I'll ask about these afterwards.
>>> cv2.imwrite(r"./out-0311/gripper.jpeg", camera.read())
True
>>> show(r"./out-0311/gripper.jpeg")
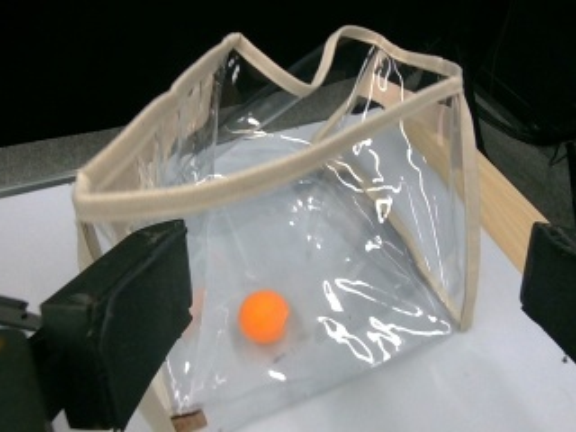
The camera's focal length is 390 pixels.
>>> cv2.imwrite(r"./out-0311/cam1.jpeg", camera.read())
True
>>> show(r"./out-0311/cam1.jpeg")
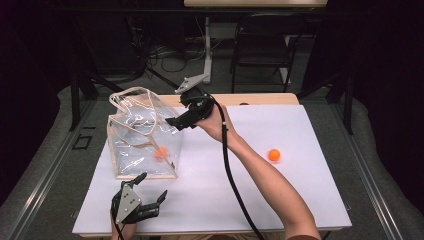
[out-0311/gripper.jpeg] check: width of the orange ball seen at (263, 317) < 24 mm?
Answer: no
